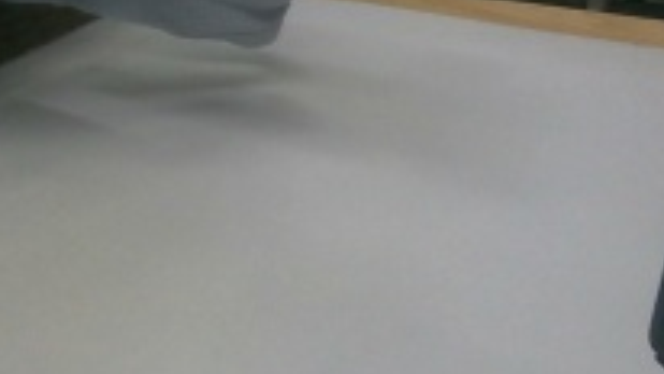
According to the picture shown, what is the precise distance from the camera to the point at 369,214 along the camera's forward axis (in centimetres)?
30.8

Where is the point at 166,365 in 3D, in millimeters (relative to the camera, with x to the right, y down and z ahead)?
(-58, 62, 238)

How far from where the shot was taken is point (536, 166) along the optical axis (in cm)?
33.6

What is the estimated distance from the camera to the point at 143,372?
23.5cm

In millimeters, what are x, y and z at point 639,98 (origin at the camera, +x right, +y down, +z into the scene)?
(158, -47, 388)

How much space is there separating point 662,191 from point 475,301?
0.11 metres

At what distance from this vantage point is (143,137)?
36.5 cm

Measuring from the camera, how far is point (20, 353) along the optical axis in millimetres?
241

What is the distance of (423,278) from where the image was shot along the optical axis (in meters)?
0.27

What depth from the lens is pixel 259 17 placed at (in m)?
0.38

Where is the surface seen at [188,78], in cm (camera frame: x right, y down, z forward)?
(-8.9, -6.6, 42.2)

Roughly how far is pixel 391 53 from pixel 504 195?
0.16 meters

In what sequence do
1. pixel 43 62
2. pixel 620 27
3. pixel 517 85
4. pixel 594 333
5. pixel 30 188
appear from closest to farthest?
1. pixel 594 333
2. pixel 30 188
3. pixel 517 85
4. pixel 43 62
5. pixel 620 27

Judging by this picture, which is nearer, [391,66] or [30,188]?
[30,188]

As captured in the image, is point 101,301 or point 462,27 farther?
point 462,27

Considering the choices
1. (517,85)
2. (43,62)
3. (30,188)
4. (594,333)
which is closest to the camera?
(594,333)

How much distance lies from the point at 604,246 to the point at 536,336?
0.06 m

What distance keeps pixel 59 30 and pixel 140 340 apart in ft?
1.04

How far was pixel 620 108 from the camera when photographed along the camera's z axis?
14.94 inches

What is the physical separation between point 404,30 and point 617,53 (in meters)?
0.13

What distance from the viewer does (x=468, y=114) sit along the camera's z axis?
0.38 metres

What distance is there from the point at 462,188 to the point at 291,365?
4.91 inches

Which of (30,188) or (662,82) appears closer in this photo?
(30,188)
